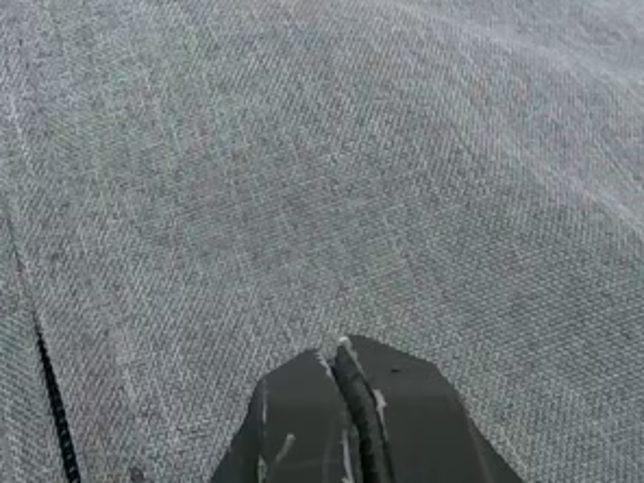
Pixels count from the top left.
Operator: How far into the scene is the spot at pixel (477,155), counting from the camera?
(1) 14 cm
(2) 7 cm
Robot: 1
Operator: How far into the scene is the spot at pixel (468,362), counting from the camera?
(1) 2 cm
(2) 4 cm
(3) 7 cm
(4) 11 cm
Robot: 4
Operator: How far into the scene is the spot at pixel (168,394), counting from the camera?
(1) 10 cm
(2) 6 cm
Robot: 1
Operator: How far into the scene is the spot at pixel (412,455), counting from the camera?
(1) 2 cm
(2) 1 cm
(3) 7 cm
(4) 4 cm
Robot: 3
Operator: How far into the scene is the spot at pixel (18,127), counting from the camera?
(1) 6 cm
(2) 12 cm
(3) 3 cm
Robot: 2
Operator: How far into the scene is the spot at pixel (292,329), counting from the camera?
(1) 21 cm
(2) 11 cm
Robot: 2
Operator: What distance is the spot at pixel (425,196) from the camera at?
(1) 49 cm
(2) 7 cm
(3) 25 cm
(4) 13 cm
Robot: 4
